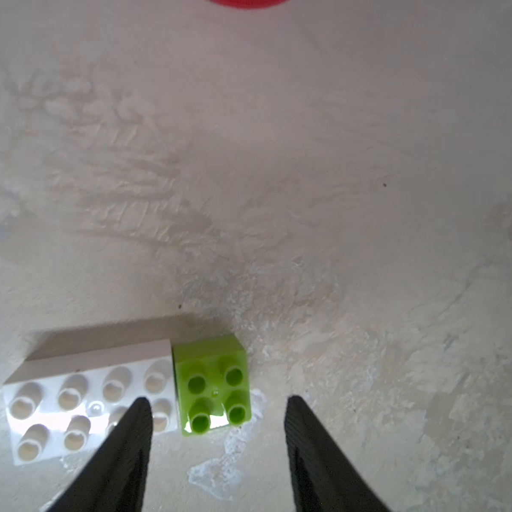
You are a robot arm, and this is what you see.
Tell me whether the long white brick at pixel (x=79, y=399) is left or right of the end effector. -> left
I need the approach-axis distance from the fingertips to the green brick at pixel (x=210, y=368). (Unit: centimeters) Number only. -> 2.8
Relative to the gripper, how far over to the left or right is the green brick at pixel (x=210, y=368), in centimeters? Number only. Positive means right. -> -0.4
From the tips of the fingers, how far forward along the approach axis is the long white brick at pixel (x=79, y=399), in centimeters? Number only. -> 1.4
